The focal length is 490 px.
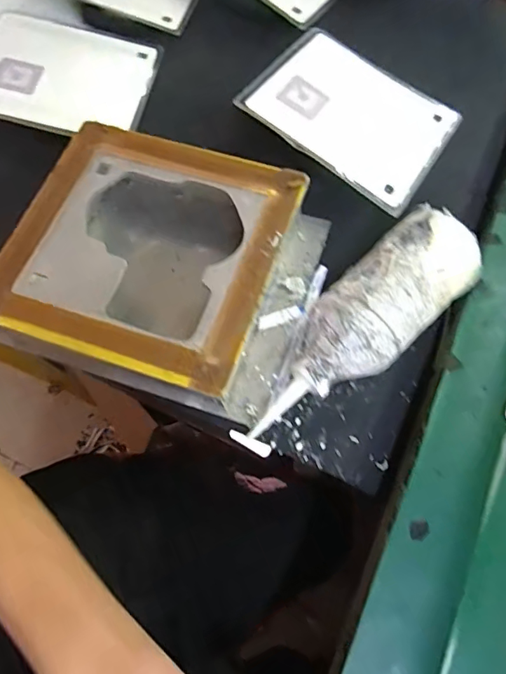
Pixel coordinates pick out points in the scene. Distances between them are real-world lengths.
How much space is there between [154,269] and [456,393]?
0.285m

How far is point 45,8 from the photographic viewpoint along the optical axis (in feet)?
1.723

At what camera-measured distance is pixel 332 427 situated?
0.381m

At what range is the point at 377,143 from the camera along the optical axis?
43.3 cm

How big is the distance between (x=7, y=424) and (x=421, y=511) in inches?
43.12

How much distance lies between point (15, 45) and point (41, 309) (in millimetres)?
308

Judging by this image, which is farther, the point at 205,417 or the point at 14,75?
the point at 14,75

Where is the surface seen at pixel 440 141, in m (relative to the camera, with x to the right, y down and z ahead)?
(0.177, -0.183, 0.449)

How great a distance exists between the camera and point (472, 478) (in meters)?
0.340

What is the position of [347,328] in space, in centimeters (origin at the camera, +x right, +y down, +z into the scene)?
(6.7, -0.6, 34.3)

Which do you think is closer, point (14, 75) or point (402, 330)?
point (402, 330)

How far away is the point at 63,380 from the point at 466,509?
103.7 cm

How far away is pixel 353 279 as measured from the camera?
36.1 cm

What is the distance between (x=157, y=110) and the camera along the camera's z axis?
0.572 m

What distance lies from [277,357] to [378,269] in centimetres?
11.1

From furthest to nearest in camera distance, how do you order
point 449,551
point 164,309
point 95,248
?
point 164,309, point 95,248, point 449,551

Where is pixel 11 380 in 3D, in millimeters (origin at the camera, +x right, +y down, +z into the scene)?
(-591, 107, 1207)

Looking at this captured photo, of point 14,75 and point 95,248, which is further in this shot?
point 14,75

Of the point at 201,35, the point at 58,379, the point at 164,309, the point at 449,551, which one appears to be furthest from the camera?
the point at 58,379

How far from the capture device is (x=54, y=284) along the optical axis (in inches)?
14.99

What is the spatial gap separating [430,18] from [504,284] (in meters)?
0.327

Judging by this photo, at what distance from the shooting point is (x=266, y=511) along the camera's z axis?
1.802 feet

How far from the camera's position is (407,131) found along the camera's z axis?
44.5 cm
